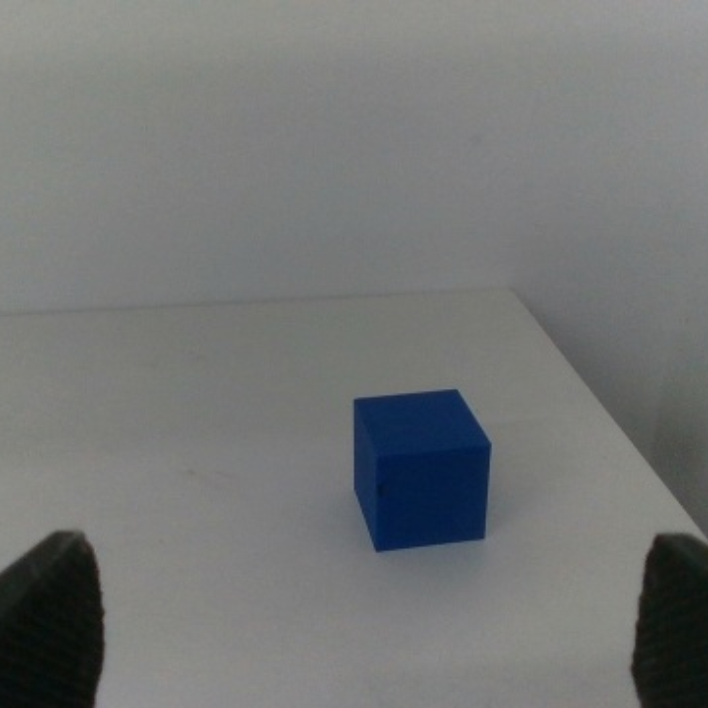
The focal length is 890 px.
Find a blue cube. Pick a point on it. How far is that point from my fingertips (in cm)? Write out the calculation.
Where the fingertips would meet: at (376, 589), depth ≈ 11.9 cm
Blue cube: at (419, 441), depth ≈ 38.5 cm
Ahead = object depth - fingertip depth = 38.5 - 11.9 = 26.6 cm
Right of the fingertips ≈ 3.4 cm
Down from the fingertips ≈ 0.7 cm
Straight-line distance = sqrt(ahead^2 + right^2 + down^2) = sqrt(26.6^2 + 3.4^2 + 0.7^2) = 26.8 cm
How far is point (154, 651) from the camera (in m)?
0.347
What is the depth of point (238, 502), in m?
0.435
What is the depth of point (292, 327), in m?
0.626
